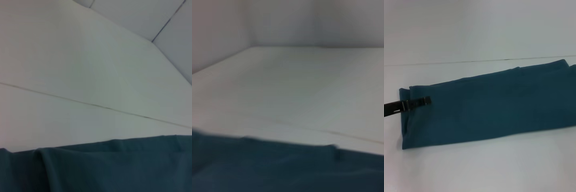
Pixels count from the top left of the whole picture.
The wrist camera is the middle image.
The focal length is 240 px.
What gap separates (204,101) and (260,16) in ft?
1.88

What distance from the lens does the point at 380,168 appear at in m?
0.39

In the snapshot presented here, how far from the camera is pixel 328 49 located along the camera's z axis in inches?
40.68

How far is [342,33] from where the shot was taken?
986 mm

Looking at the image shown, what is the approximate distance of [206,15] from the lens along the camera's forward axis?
1050 mm

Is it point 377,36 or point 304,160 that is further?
point 377,36

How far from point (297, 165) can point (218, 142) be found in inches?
7.89

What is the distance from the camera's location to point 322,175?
1.279 ft

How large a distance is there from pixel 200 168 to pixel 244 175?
96 mm

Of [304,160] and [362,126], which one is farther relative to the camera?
[362,126]

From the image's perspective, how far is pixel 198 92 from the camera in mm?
821

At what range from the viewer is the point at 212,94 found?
2.595ft

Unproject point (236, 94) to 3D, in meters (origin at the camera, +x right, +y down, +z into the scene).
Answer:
(-0.160, -0.006, 0.758)

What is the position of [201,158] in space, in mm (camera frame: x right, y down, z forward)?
(-171, 124, 485)

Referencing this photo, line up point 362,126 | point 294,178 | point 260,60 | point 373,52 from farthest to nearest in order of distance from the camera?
point 260,60, point 373,52, point 362,126, point 294,178

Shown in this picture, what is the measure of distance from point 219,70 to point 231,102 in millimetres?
355

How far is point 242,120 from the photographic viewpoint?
1.966ft

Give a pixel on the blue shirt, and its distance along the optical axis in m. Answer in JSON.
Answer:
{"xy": [260, 167], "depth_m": 0.431}
